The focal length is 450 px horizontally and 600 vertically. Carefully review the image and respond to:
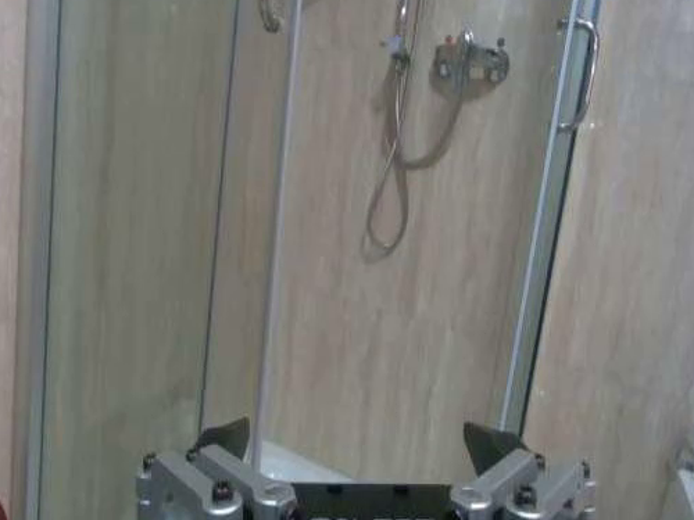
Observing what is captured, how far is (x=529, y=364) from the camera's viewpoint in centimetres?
91.2

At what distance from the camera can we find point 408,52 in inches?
53.54

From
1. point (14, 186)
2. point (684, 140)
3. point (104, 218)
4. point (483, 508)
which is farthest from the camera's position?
point (684, 140)

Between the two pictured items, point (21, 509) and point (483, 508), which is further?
point (21, 509)

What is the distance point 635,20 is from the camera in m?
1.17

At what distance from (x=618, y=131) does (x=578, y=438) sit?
0.62 m

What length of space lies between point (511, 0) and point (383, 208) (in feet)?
1.80

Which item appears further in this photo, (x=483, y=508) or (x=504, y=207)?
(x=504, y=207)

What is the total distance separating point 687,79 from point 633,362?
540mm

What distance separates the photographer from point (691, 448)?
107.8 centimetres

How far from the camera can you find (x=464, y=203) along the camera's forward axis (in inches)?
51.87

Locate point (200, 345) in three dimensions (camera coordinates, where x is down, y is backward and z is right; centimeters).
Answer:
(17.6, -122.3, -40.1)

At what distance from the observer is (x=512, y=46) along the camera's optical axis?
4.167ft

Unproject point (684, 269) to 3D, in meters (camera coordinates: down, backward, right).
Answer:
(0.019, -1.148, 0.843)

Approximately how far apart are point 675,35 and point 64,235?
1411 mm

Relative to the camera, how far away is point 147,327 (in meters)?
1.03

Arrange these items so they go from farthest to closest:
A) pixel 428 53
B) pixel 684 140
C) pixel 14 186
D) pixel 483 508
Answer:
pixel 428 53, pixel 684 140, pixel 14 186, pixel 483 508

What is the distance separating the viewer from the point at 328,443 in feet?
4.82

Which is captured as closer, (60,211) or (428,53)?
(60,211)

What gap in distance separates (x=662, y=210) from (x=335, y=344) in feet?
3.06

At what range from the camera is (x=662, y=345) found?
1167 millimetres

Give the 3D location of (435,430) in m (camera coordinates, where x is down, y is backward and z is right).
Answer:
(0.384, -1.352, 0.264)

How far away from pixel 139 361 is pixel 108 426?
121mm
